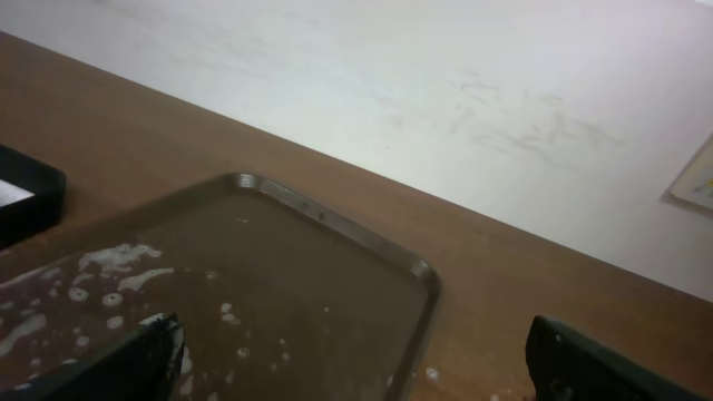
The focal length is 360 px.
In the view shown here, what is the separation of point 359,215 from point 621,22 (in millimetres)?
430

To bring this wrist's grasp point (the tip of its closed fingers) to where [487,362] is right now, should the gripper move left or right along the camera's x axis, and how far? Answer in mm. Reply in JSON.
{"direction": "right", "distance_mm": 124}

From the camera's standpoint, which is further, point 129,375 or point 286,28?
point 286,28

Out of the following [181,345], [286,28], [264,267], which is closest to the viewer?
[181,345]

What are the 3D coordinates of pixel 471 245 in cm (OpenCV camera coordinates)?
(16.8, 6.6, 51.2)

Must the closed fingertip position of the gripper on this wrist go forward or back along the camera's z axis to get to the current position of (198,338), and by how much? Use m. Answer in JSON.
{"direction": "forward", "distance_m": 0.174}

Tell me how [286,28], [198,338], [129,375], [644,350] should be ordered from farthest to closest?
1. [286,28]
2. [644,350]
3. [198,338]
4. [129,375]

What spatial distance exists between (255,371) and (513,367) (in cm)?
23.5

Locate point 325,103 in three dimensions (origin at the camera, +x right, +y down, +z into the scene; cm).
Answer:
(-4.6, -16.2, 60.9)

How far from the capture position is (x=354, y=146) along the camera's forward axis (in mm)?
626

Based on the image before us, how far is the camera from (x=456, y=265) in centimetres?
45.7

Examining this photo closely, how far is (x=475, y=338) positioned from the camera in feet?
1.166

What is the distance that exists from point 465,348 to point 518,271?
0.641 ft

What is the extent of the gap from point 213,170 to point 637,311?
608mm

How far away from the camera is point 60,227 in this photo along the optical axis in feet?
1.060

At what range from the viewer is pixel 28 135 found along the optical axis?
430mm

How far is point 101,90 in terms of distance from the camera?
601 millimetres

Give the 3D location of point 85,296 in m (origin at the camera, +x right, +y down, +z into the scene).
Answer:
(-0.203, 0.074, 0.271)

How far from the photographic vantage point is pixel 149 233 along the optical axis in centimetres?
34.9

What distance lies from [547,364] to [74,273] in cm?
33.5

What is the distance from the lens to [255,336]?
0.933ft

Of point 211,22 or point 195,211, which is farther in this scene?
point 211,22

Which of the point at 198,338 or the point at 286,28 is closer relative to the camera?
the point at 198,338

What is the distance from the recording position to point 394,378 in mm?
289

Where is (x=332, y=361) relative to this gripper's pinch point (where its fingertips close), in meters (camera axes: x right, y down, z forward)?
(-0.016, 0.094, 0.192)

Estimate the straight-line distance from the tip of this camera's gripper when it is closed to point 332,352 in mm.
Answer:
218

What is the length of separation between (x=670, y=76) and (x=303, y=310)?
0.560m
